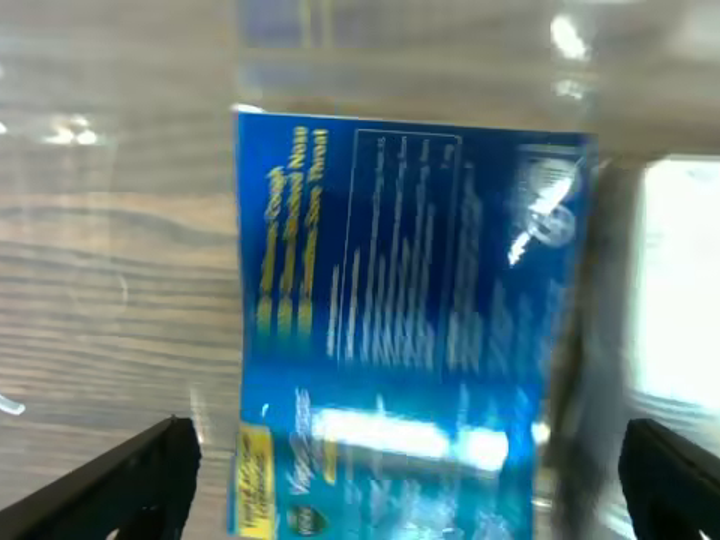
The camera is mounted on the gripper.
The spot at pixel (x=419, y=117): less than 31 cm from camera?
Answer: Yes
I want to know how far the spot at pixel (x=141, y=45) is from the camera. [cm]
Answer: 15.0
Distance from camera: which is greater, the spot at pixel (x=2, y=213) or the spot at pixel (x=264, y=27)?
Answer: spot at pixel (x=2, y=213)
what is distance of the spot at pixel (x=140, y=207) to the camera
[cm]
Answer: 16.0
